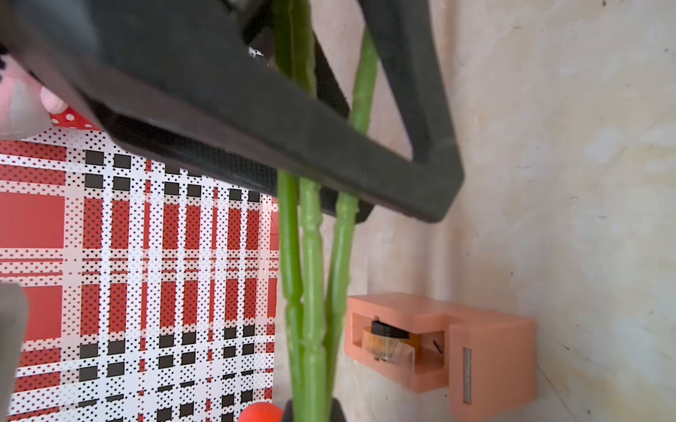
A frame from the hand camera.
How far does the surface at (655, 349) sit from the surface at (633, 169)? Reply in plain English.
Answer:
distance from the surface at (633, 169) to the surface at (655, 349) is roughly 0.076 m
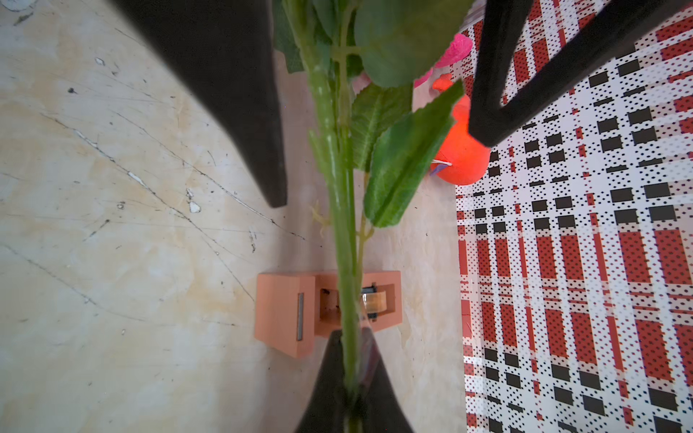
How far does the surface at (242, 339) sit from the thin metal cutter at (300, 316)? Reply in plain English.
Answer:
distance from the thin metal cutter at (300, 316) to the surface at (242, 339) is roughly 0.060 m
